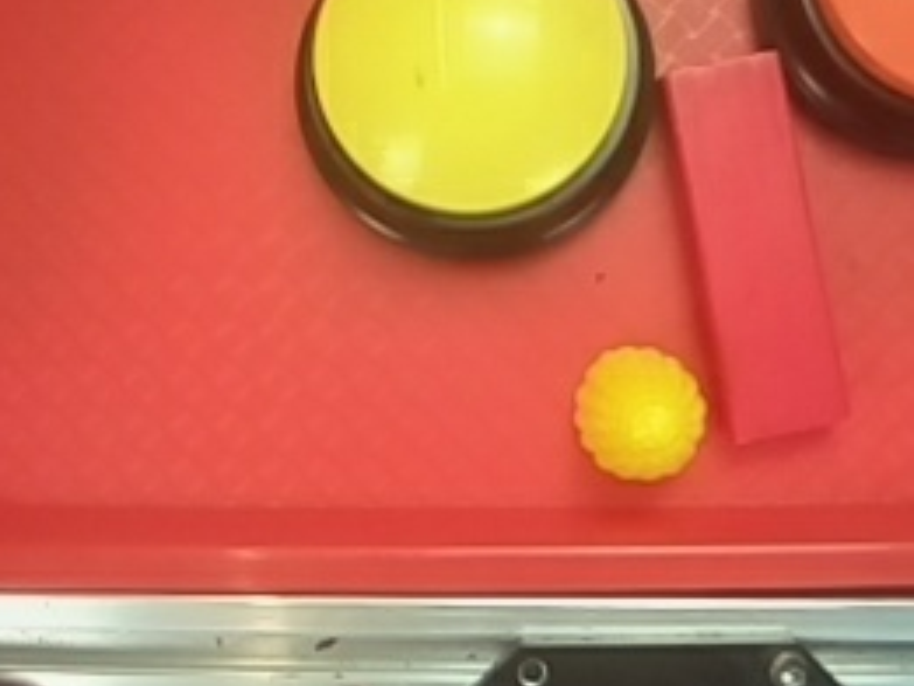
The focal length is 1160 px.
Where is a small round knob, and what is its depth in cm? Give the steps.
Position in the image: (642, 418)
Edges: (640, 348), (640, 481)
Size in pixels = 481 − 348 = 133 px
True size ≈ 3.2 cm
Depth = focal length × true size / size in pixels = 1160 × 3.2 / 133 = 27.9 cm
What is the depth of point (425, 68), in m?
0.252
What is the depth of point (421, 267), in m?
0.287
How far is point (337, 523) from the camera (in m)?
0.280
